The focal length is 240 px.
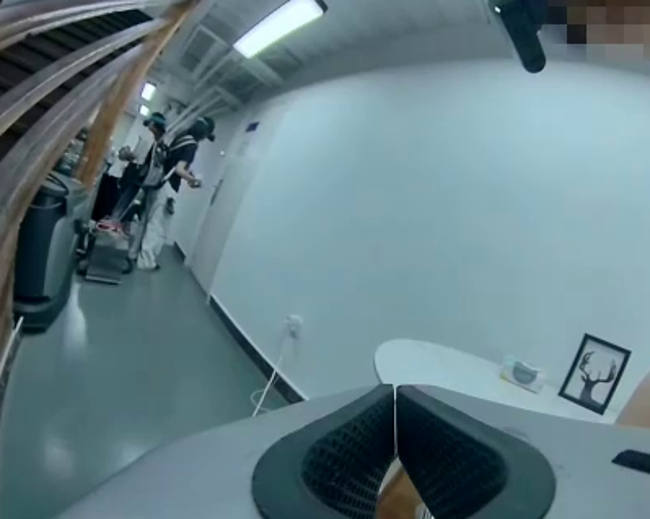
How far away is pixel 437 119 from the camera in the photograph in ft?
3.413

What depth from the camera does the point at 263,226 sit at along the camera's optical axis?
183.9cm

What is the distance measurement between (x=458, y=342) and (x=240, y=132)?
309.8 centimetres

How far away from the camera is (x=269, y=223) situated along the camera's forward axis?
179.0 centimetres

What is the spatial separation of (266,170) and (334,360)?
1.615 metres

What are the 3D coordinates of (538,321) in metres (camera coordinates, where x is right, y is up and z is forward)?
(0.687, -0.208, 0.599)

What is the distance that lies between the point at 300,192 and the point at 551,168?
4.570 ft

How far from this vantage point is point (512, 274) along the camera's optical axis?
27.19 inches

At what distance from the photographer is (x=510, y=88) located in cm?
80.1

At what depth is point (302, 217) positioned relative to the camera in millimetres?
1546

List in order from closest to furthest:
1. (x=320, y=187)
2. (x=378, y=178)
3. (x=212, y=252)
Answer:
(x=378, y=178)
(x=320, y=187)
(x=212, y=252)

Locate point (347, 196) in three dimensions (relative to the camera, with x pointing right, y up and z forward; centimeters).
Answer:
(11.6, 34.6, 132.4)

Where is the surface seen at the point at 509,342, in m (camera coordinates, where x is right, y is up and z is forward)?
(0.606, -0.288, 0.652)

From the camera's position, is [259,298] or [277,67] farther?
[277,67]

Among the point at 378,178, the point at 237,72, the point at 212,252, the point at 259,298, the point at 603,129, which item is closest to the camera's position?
the point at 603,129

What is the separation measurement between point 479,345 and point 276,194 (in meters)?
1.628

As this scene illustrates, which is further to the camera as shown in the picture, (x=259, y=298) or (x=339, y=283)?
(x=259, y=298)

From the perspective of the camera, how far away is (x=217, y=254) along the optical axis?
231.4 centimetres

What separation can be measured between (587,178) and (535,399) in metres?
0.798

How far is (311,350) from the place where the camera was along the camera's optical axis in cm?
125.8

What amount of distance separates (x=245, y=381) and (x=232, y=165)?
2196mm

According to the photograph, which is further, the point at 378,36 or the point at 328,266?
the point at 378,36

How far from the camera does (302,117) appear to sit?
1.903 m
